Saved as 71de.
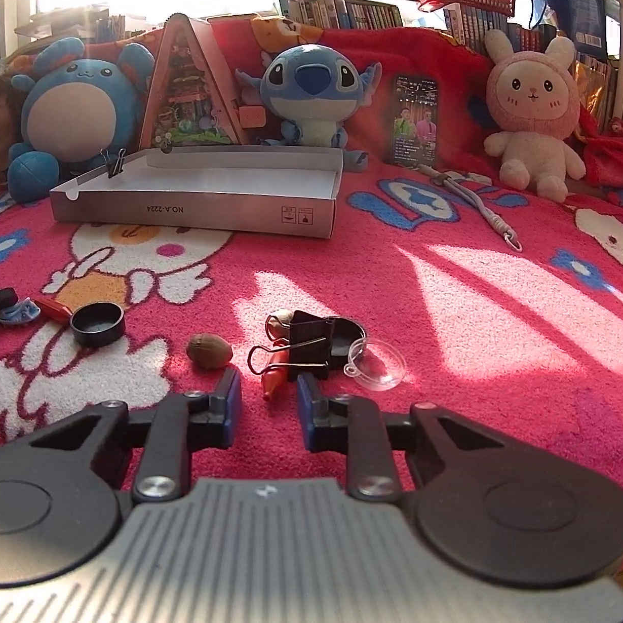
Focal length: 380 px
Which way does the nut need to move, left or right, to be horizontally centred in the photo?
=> right
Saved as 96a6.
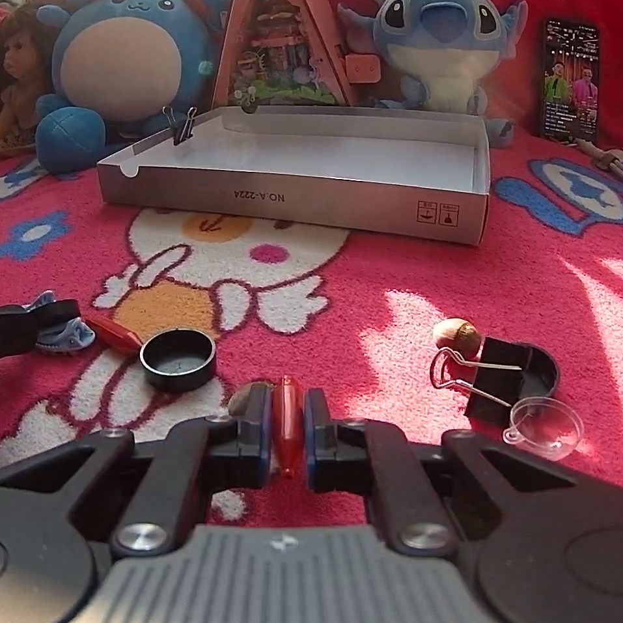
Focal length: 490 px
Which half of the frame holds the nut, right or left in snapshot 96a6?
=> right
